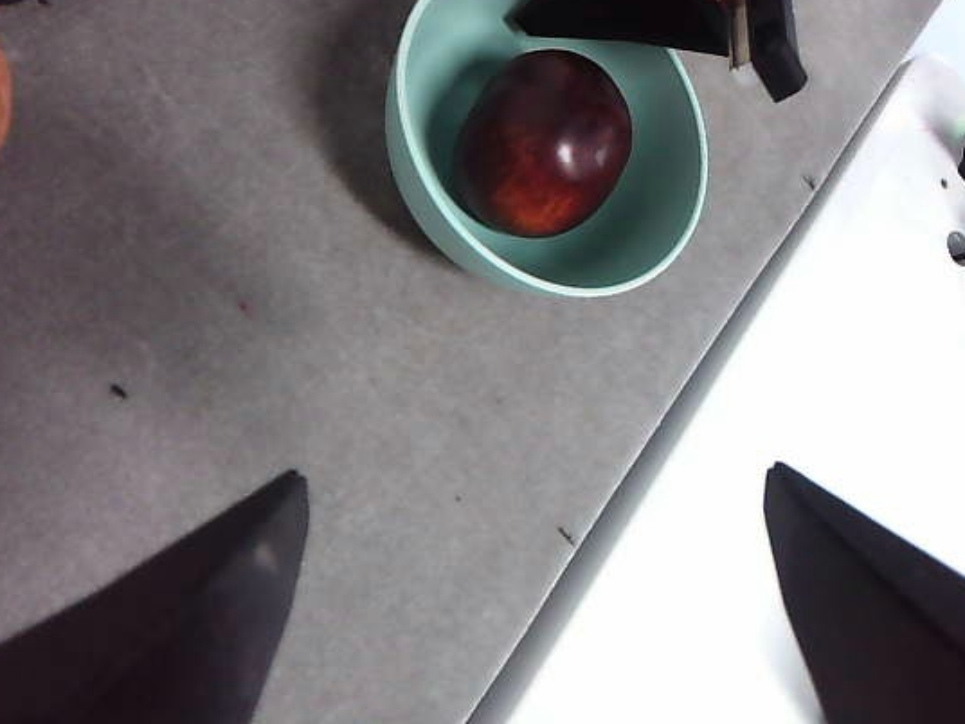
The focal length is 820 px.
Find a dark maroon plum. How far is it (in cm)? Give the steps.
Location: (548, 134)
Edges: (503, 229), (588, 58)
Size in the image = sqrt((588 - 503)**2 + (229 - 58)**2) = 191 px
True size ~ 6.6 cm
Distance from the camera = focal length * true size / size in the image = 820 * 6.6 / 191 = 28.3 cm
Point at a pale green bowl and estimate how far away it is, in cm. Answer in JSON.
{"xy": [459, 38], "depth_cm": 30.0}
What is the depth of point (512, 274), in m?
0.251
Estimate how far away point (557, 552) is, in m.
0.301
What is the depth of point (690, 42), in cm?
28.2
